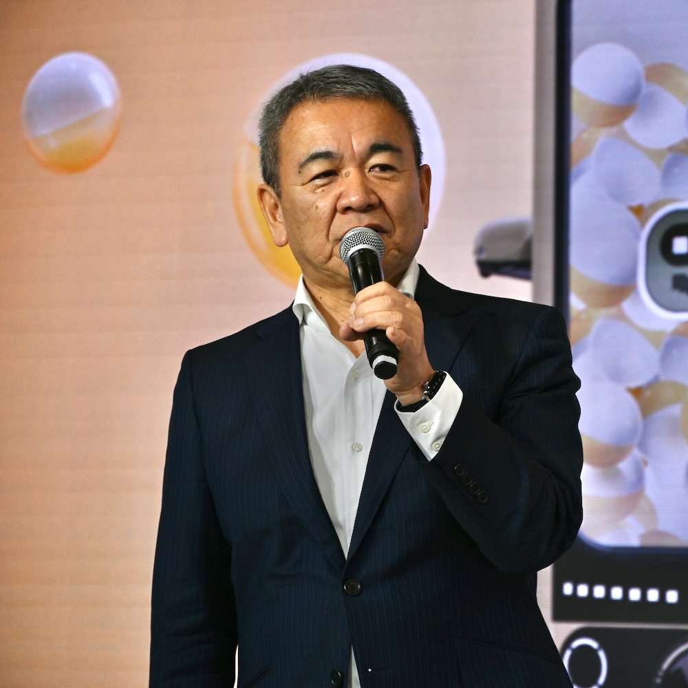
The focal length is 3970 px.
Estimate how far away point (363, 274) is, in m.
4.40
